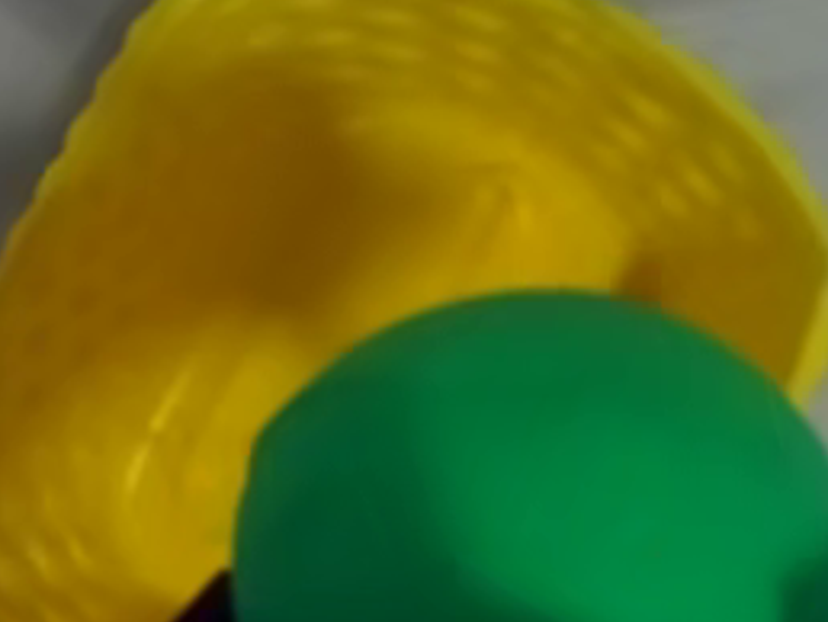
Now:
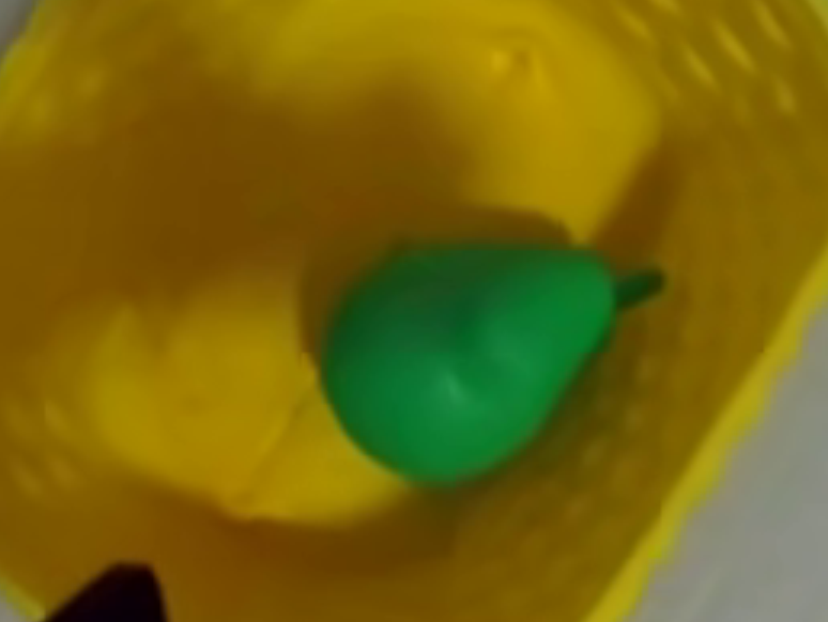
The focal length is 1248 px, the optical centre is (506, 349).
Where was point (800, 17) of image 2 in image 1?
[758, 158]
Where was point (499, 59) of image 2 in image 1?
[483, 192]
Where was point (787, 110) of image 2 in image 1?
[753, 242]
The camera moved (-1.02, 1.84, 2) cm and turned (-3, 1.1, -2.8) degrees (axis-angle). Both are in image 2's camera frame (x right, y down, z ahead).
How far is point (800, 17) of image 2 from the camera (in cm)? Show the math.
Same point in image 1: (758, 158)
Lens distortion: too large to triangulate
Depth ≈ 28.8 cm
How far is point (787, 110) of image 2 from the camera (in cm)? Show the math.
Same point in image 1: (753, 242)
Lens distortion: too large to triangulate
Depth ≈ 31.5 cm
